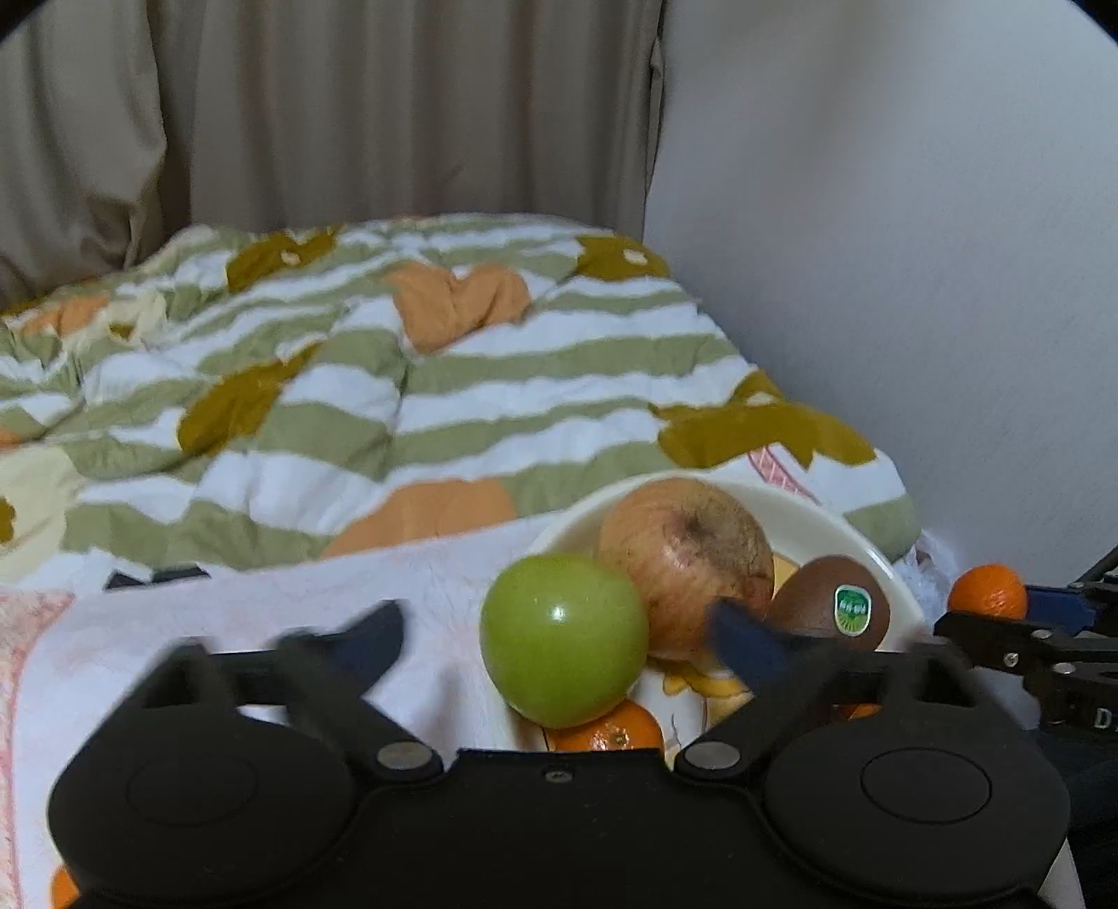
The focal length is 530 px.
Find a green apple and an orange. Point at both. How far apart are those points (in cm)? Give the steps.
Green apple: at (564, 623), depth ≈ 14.4 cm
Orange: at (991, 591), depth ≈ 13.9 cm
Difference across the image ≈ 15.5 cm
Depth difference = 14.4 - 13.9 = 0.5 cm
Distance = √(difference across the image² + depth difference²) = √(15.5² + 0.5²) = 15.5 cm
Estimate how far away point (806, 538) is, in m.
0.24
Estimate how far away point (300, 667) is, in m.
0.08
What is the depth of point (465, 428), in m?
0.58
